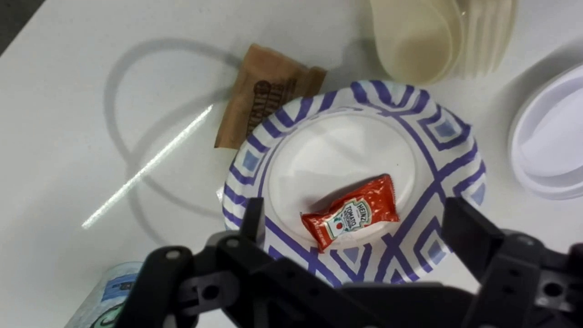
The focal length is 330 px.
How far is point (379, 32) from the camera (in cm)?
17.6
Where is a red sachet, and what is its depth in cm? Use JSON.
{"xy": [351, 216], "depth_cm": 24.4}
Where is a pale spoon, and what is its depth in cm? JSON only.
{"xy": [421, 43], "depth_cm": 17.7}
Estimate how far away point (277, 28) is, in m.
0.180
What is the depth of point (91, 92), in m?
0.191
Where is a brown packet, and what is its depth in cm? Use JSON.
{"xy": [261, 99], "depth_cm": 18.8}
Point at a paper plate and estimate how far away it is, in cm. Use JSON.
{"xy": [346, 141], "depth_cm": 21.8}
